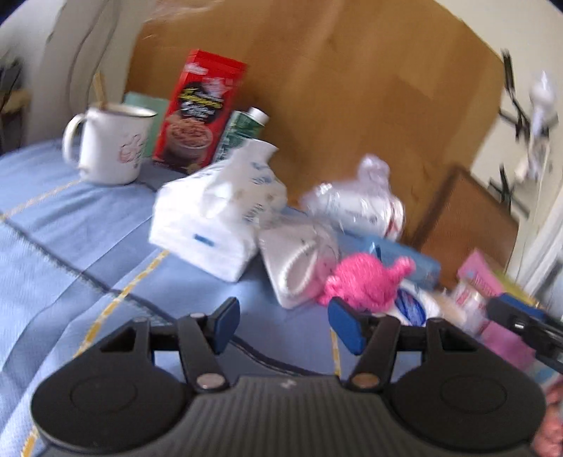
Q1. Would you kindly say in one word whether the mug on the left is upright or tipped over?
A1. Upright

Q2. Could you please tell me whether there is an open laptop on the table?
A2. No, there is no laptop on the table.

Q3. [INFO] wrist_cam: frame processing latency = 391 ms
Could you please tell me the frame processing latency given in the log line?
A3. 391 ms

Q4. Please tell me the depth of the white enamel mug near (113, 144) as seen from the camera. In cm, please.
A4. 21.9 centimetres

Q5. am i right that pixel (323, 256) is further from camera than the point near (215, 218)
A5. Yes

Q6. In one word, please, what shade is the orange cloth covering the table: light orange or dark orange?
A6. Blue

